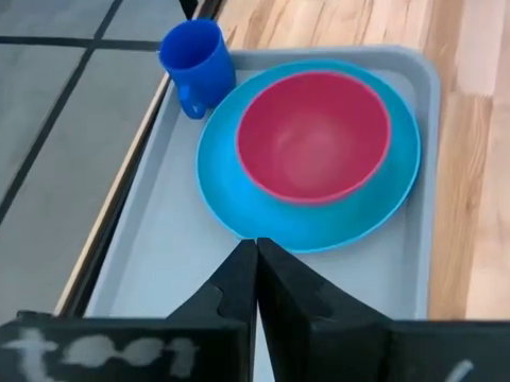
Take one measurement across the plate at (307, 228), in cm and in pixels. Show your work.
Real size ~ 25.7 cm
Opposite edges: (206, 124), (412, 184)
Size in pixels = sqrt((412 - 206)**2 + (184 - 124)**2) = 215 px
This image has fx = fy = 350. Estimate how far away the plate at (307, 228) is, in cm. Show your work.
Distance = focal length * real size / size in pixels = 350 * 25.7 / 215 = 41.8 cm
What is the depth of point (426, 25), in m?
0.47
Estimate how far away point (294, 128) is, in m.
0.41
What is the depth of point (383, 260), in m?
0.36
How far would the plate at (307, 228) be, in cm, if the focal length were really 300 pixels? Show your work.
Distance = focal length * real size / size in pixels = 300 * 25.7 / 215 = 35.9 cm
